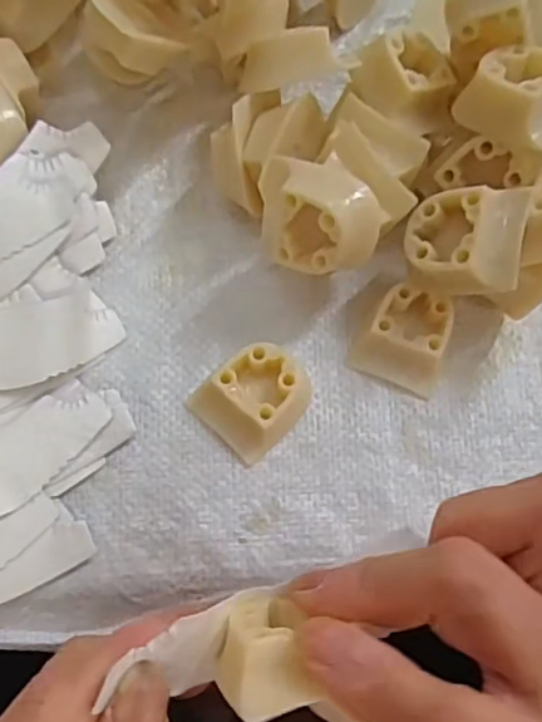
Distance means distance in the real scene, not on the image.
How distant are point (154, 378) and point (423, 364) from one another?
0.111 metres

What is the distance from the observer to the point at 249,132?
0.299 m

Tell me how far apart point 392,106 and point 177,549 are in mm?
192

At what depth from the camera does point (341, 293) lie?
12.44 inches

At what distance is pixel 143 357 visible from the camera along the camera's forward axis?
0.296m

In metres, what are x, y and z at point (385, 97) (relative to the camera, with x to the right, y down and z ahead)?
(0.043, -0.100, 0.299)

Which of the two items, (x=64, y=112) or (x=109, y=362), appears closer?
(x=109, y=362)

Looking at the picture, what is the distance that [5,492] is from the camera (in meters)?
0.258

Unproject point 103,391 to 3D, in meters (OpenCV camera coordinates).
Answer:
(-0.069, 0.013, 0.284)

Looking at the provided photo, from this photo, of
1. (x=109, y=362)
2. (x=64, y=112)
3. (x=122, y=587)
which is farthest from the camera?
(x=64, y=112)

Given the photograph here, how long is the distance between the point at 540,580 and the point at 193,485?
148 mm

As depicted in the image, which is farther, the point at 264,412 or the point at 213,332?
the point at 213,332

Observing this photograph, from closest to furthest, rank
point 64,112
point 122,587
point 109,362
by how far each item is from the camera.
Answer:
point 122,587, point 109,362, point 64,112

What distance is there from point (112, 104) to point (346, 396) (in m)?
0.171

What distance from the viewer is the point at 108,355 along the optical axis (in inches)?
11.55

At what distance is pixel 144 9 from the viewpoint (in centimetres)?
29.8

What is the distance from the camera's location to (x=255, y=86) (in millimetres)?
302

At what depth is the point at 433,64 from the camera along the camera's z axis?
1.019ft

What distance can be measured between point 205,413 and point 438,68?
6.55 inches

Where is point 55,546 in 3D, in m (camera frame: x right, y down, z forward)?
(-0.083, 0.071, 0.256)

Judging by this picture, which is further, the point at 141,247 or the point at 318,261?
the point at 141,247

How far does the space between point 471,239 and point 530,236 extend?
2.3 centimetres

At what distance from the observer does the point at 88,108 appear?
33.5cm
